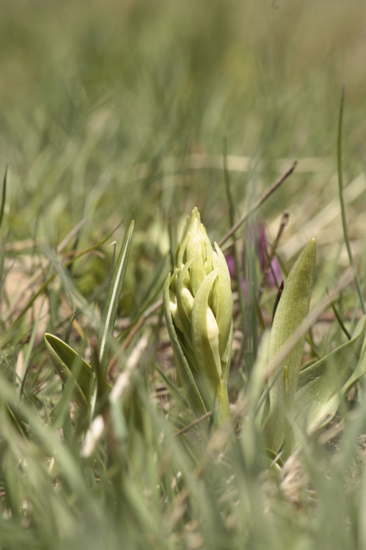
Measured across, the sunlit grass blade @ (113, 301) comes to 0.4 centimetres.
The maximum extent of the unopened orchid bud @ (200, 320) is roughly 5.2 centimetres.
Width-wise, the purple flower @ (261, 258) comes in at 1.9 centimetres.
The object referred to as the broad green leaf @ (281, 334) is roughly 5.5 centimetres long.
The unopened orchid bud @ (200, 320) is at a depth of 16.9 centimetres.
